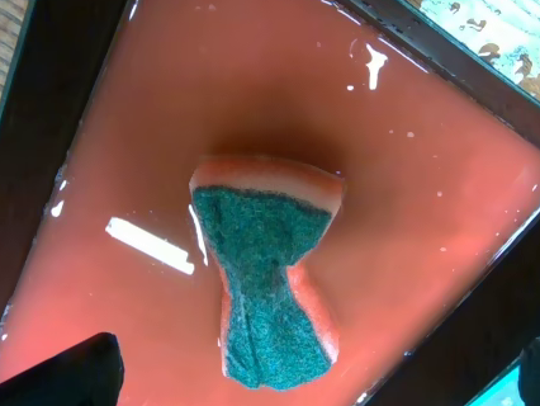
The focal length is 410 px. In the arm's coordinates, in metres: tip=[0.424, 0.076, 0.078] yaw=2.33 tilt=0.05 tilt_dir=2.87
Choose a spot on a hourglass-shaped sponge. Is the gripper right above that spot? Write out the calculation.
Hourglass-shaped sponge: at (264, 286)
Going straight down, the gripper lands at: (313, 242)
Gap right in the image ≈ -0.018 m
Gap up in the image ≈ -0.019 m
Image right, in the arm's axes = (cos(yaw), sin(yaw)) = (cos(2.33), sin(2.33)) = (-0.688, 0.725)
Image up, in the arm's axes = (-sin(yaw), cos(yaw)) = (-0.725, -0.688)
Move = gap right × image right + gap up × image up = -0.018 × (-0.688, 0.725) + (-0.019) × (-0.725, -0.688) = (0.026, 0.000) m
Target = tip + move = (0.424, 0.076) + (0.026, 0.000) = (0.450, 0.076) m
Distance to move = √(0.026² + 0.000²) = 0.026 m
Lined up (within 0.02 m)? 0.026 ≥ 0.02, so no
